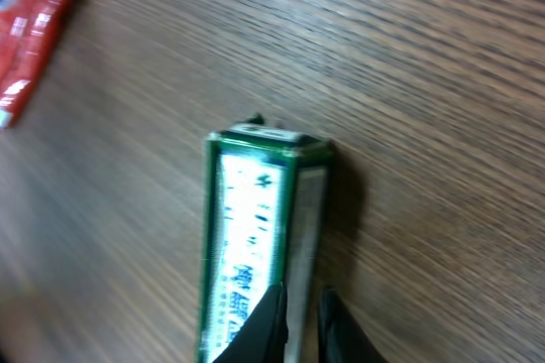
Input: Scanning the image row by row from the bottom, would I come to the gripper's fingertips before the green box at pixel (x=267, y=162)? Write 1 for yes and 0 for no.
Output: 1
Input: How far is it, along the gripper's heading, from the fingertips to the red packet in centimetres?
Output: 12.9 centimetres
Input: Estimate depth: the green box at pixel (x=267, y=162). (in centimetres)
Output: 9.5 centimetres
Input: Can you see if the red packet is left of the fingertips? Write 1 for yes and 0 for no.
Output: 1
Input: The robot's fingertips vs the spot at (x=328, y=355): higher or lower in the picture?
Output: higher
